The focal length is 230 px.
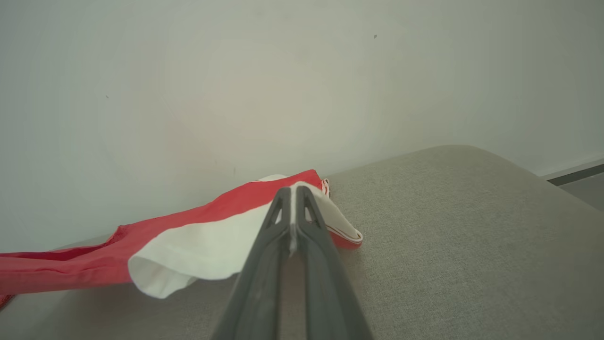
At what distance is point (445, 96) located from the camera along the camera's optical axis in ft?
1.682

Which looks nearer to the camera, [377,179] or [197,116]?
[377,179]

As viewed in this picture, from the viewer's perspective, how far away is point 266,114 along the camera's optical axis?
20.39 inches

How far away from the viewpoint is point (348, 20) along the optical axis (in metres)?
0.442

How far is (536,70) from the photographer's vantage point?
1.618 feet

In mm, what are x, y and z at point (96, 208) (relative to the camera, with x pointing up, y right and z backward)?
(-60, -560, -613)

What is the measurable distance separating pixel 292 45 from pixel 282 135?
0.182 meters

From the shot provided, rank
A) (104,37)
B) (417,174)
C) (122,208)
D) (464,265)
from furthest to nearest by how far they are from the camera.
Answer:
(122,208) → (104,37) → (417,174) → (464,265)

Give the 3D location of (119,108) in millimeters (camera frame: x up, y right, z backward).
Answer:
(171, -403, -497)

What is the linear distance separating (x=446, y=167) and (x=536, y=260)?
0.624 ft

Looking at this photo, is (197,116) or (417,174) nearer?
(417,174)

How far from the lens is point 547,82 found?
0.506 m

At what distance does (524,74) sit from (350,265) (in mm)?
611

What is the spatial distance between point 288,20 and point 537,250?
51.0 cm

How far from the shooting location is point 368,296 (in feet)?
0.716

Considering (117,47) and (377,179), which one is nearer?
(377,179)

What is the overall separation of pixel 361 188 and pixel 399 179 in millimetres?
62

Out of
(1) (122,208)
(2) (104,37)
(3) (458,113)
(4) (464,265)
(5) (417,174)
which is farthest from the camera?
(1) (122,208)

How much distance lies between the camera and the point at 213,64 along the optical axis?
0.467 m

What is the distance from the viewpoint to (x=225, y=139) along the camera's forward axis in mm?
540

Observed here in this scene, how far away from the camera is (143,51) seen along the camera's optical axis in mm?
449

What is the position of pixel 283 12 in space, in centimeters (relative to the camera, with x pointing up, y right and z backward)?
(32.8, -3.6, -43.1)

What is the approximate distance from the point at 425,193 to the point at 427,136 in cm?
29.4
